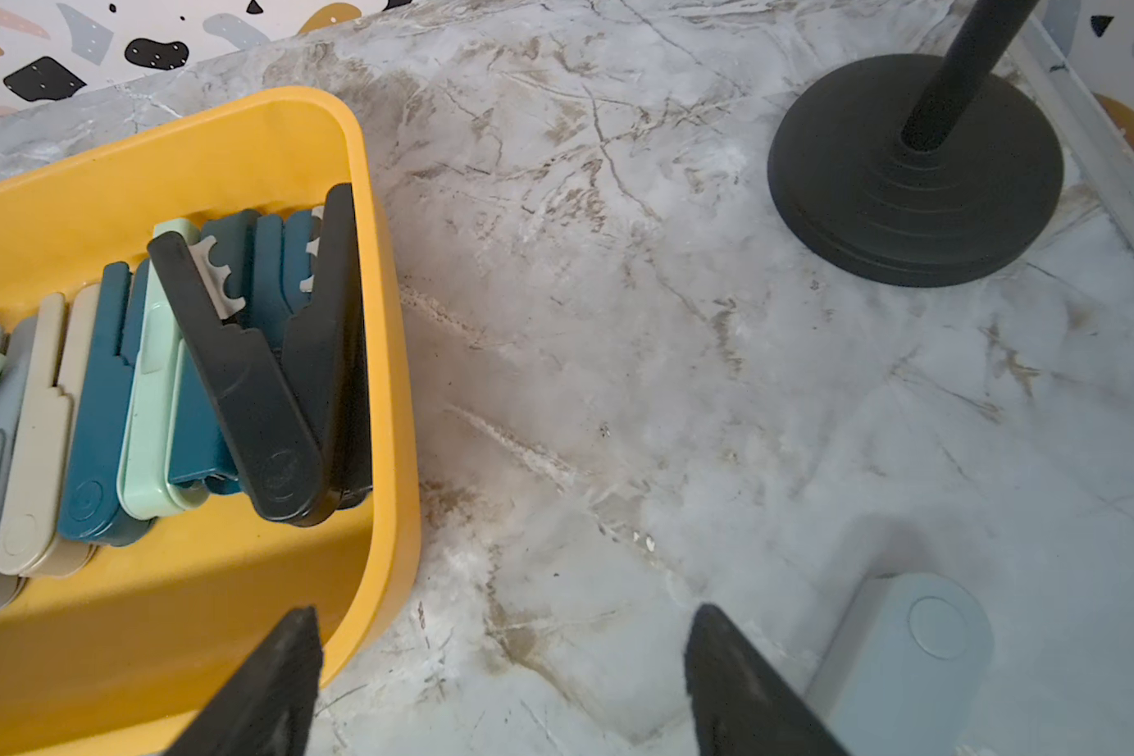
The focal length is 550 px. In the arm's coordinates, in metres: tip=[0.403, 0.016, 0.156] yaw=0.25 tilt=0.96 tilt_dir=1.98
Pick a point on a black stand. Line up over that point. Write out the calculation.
Black stand: at (917, 167)
Going straight down, the gripper lands at: (585, 635)
Error right in the picture ≈ 0.156 m
Error up in the picture ≈ 0.172 m
Picture right, in the arm's axes = (cos(yaw), sin(yaw)) = (cos(0.25), sin(0.25)) = (0.969, 0.247)
Picture up, in the arm's axes = (-sin(yaw), cos(yaw)) = (-0.247, 0.969)
Move = error right * picture right + error up * picture up = 0.156 * (0.969, 0.247) + 0.172 * (-0.247, 0.969) = (0.109, 0.205) m
Target = tip + move = (0.403, 0.016) + (0.109, 0.205) = (0.512, 0.221) m
Length of the move = sqrt(0.109^2 + 0.205^2) = 0.232 m
Lined up before moving (within 0.02 m)? 0.232 >= 0.02, so no
